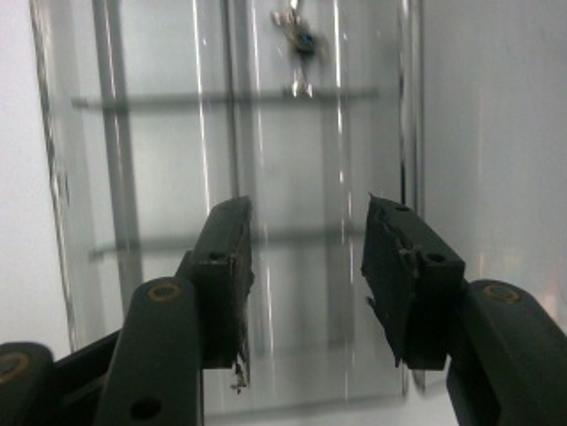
**Please report the distance between the lens and the spot at (564, 165). Report lengths in centimetres.**
19.7 centimetres

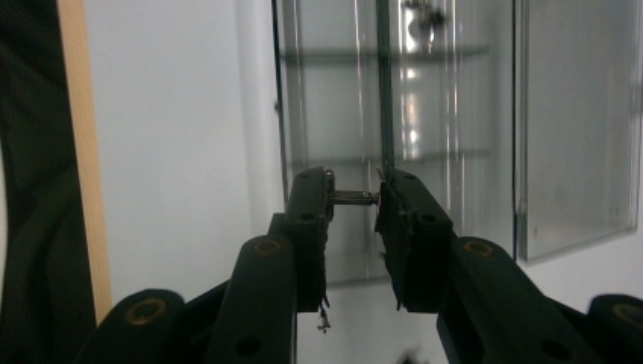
**Please report the distance between the lens and the spot at (466, 31). Report lengths in centimetres.**
20.6 centimetres

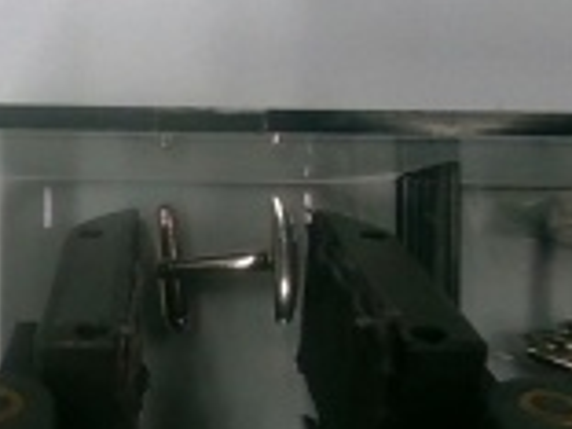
**Please report the distance between the lens and the spot at (482, 93). Report lengths in centimetres.**
12.6 centimetres

